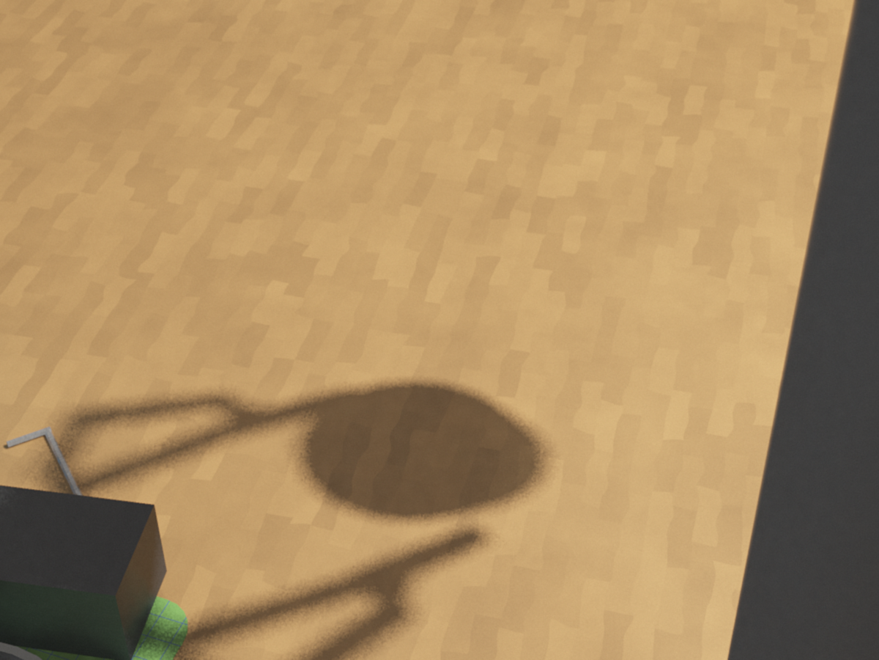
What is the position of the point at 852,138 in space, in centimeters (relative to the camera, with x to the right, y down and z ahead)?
(4.5, -2.1, 15.9)

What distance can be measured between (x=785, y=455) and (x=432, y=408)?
0.502 m

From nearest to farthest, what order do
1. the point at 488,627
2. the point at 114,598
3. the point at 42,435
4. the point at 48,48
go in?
1. the point at 114,598
2. the point at 488,627
3. the point at 42,435
4. the point at 48,48

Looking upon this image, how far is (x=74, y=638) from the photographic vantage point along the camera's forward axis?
58.6cm

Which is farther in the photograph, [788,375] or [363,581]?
[363,581]

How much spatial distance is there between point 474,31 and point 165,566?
0.486 meters

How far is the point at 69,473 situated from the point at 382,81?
1.214 ft

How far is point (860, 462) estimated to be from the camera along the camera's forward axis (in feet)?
0.606

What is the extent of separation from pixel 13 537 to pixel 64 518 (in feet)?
0.069

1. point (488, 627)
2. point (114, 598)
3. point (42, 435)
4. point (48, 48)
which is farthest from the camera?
point (48, 48)

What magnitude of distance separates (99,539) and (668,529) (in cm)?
24.3

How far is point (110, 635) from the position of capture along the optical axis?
580mm

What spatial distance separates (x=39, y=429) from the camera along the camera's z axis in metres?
0.693

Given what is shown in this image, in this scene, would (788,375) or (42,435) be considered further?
(42,435)

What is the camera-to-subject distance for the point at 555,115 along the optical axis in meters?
0.901

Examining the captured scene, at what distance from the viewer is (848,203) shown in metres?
0.163

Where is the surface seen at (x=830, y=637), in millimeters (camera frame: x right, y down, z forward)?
(57, 45, 216)

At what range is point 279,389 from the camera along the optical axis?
713 mm

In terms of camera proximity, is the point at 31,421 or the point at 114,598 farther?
the point at 31,421

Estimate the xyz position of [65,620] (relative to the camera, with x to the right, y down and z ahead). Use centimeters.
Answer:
(-14.7, 11.4, 57.9)

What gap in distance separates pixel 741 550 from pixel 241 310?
0.933ft

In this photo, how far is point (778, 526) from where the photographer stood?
21.3 cm

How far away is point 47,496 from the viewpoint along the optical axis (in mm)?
602
